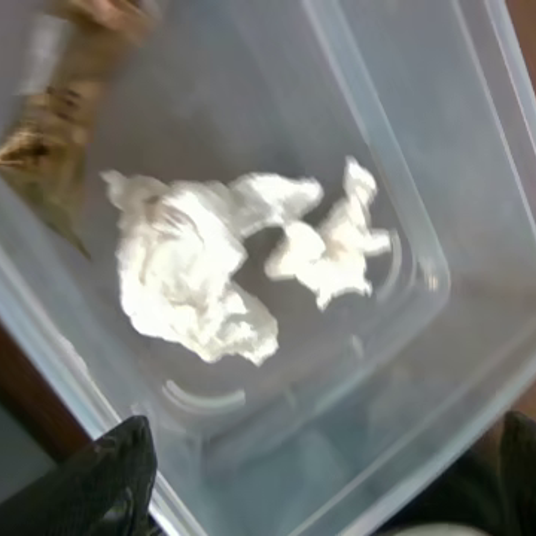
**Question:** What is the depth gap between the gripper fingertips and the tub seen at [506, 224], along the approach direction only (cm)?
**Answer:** 14.0 cm

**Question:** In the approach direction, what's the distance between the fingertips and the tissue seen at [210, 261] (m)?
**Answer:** 0.101 m

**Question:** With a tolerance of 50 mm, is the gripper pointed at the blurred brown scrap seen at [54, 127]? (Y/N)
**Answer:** N

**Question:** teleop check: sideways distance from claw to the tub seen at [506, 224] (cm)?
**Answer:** right 8.3 cm

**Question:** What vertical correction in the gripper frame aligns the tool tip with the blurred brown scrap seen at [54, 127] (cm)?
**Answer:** up 4.1 cm

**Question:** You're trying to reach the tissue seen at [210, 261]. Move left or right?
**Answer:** left

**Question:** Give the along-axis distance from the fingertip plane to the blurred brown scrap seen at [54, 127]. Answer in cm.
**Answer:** 11.5 cm

